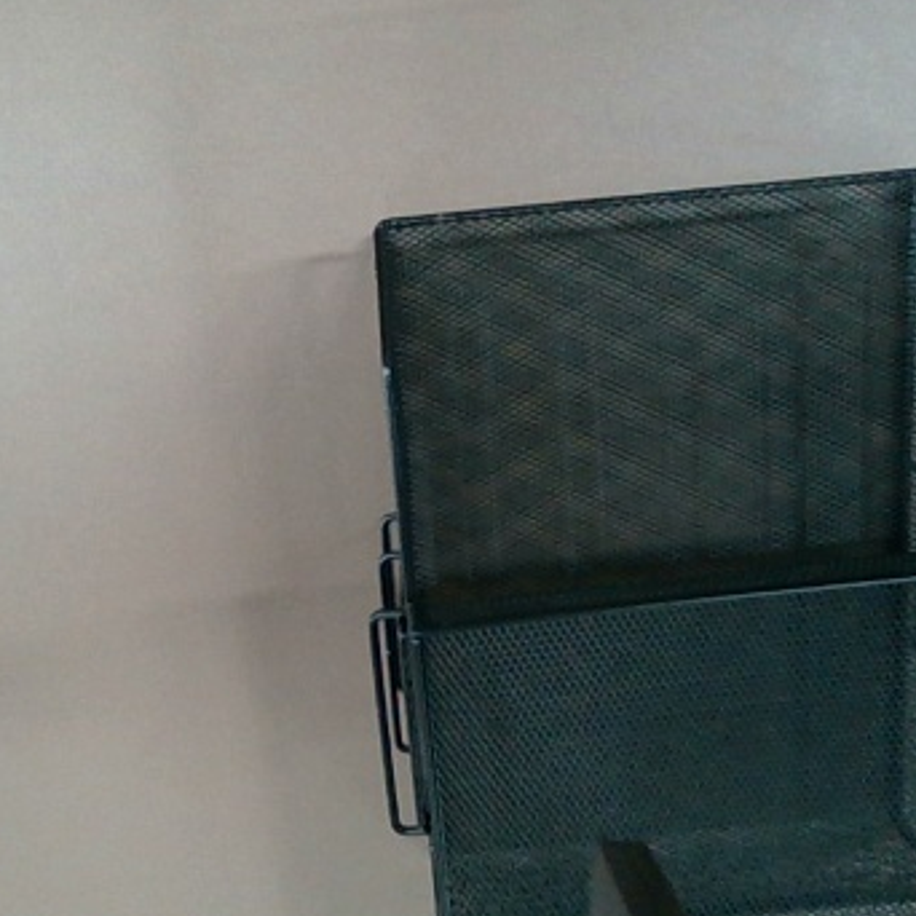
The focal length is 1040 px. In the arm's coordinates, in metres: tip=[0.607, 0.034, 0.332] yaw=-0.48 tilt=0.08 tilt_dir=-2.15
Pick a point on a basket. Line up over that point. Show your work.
Basket: at (748, 593)
Going straight down, the gripper lands at: (340, 479)
Offset right in the picture ≈ 0.137 m
Offset up in the picture ≈ -0.011 m
Picture right, in the arm's axes = (cos(yaw), sin(yaw)) = (cos(-0.48), sin(-0.48)) = (0.887, -0.462)
Picture up, in the arm's axes = (-sin(yaw), cos(yaw)) = (0.462, 0.887)
Move = offset right × picture right + offset up × picture up = 0.137 × (0.887, -0.462) + (-0.011) × (0.462, 0.887) = (0.116, -0.073) m
Goal = tip + move = (0.607, 0.034) + (0.116, -0.073) = (0.723, -0.039) m
Length of the move = √(0.116² + (-0.073)²) = 0.137 m
Lined up already (within 0.02 m)? 0.137 ≥ 0.02, so no
